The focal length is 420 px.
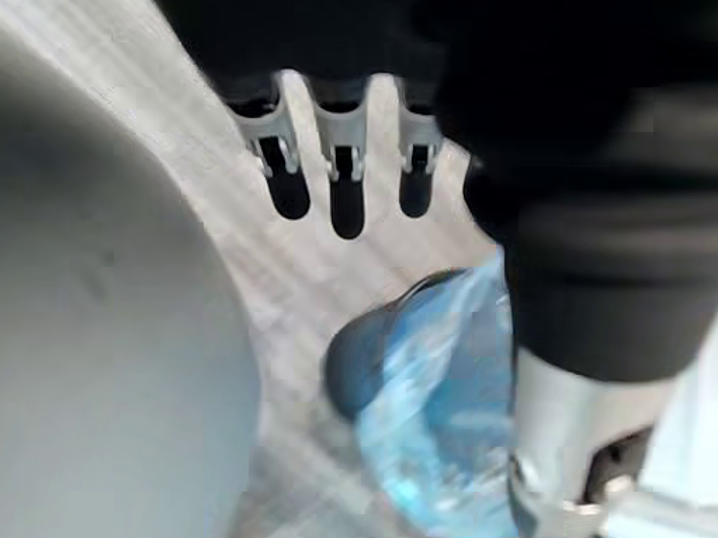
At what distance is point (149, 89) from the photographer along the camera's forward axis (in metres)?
0.599

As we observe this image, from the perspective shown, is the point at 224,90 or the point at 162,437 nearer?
the point at 224,90

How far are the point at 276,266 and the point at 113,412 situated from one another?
507 mm

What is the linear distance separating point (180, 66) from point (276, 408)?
1.575 ft

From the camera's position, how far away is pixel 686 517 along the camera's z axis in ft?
1.478

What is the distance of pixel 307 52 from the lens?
0.075m

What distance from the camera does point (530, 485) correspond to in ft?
0.242

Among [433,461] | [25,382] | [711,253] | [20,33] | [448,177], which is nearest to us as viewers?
[711,253]

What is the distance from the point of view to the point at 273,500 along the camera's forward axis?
55.9cm

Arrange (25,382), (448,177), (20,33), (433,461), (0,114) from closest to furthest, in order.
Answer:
(25,382) < (0,114) < (433,461) < (20,33) < (448,177)

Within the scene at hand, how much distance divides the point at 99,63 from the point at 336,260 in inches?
15.08

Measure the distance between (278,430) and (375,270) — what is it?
27.7 cm

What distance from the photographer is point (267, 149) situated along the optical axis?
145 mm

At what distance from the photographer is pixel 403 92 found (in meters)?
0.118

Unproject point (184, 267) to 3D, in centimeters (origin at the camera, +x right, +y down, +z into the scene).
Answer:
(-6.7, 0.0, 17.2)

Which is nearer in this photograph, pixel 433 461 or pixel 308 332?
pixel 433 461

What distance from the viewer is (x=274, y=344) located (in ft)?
1.962

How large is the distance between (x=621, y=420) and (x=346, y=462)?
605mm

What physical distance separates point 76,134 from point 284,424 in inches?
19.49

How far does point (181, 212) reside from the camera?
0.207 m

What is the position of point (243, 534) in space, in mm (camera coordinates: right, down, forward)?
(-148, 342, 540)

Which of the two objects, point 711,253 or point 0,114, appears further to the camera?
point 0,114

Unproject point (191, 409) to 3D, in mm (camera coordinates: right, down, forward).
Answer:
(-57, 48, 148)
